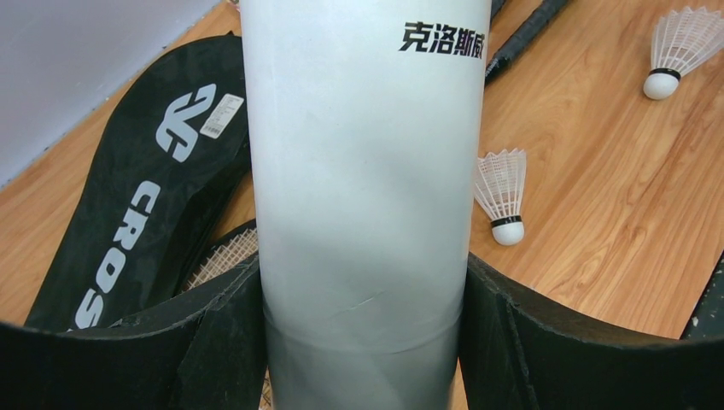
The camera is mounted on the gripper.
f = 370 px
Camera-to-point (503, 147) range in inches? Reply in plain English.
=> Roughly 14.8 inches from the viewpoint.
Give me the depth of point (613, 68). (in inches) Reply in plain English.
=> Estimated at 15.5 inches.
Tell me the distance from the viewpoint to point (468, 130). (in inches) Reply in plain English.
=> It's about 3.7 inches away.
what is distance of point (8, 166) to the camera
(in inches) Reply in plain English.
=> Its depth is about 19.6 inches.
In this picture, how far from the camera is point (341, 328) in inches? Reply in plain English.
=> That's 3.6 inches.
